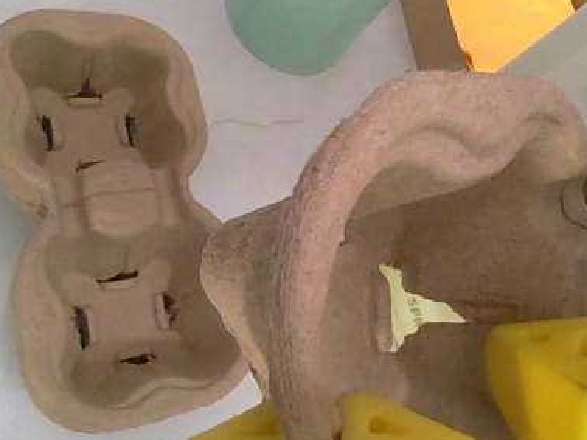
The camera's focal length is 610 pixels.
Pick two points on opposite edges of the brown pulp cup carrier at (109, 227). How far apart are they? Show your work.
Actual size ≈ 20.9 cm
Edge pixels: (73, 12), (142, 422)
Size in the image = sqrt((142 - 73)^2 + (422 - 12)^2) = 416 px
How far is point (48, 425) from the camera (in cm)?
31.6
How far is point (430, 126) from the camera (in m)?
0.087
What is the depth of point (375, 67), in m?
0.526
